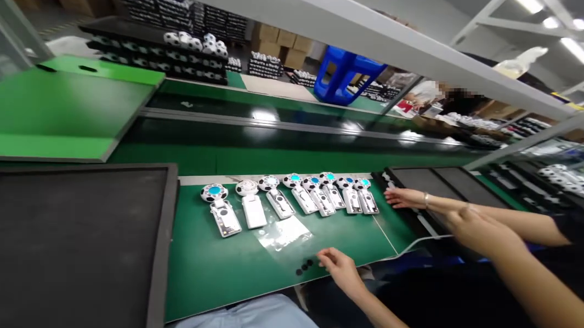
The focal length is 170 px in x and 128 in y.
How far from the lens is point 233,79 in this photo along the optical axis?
105.5 centimetres

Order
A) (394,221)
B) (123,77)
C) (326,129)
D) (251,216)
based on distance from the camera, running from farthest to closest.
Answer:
(326,129) → (123,77) → (394,221) → (251,216)

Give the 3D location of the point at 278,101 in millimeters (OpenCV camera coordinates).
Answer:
(-82, -514, 1079)

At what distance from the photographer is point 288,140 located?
1340mm

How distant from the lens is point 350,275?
316 mm

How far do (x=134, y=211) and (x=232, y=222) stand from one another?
0.622ft

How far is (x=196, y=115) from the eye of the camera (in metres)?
0.734

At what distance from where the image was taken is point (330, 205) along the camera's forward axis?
518 mm

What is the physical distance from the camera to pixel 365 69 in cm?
108.2

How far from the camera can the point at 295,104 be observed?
110.1 cm

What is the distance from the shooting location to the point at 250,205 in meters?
0.441

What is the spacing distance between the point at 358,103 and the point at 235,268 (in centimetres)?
181.1

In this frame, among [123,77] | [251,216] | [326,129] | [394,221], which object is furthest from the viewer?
[326,129]

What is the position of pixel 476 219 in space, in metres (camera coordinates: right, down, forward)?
(0.369, 0.147, 0.335)

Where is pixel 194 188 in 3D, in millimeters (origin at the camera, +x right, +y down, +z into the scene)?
(-272, 92, 470)

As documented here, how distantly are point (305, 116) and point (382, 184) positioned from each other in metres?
0.864

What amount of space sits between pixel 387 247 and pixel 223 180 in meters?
0.562

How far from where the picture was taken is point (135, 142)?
615mm

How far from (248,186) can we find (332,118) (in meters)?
1.044

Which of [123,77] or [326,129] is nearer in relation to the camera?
[123,77]

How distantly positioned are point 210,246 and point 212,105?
3.885 feet

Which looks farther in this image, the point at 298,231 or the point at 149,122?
the point at 149,122
